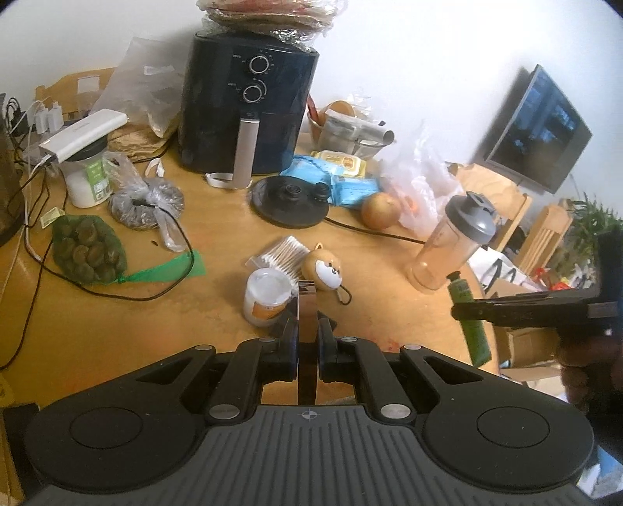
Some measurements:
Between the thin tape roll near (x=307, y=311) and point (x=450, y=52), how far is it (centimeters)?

113.1

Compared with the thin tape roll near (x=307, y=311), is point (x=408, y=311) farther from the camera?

yes

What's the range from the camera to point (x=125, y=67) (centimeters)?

51.7

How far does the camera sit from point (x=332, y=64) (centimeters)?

75.5

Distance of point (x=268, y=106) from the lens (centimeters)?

46.5

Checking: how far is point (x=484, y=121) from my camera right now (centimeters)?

101.4

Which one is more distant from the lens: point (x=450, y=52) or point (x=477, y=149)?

point (x=477, y=149)

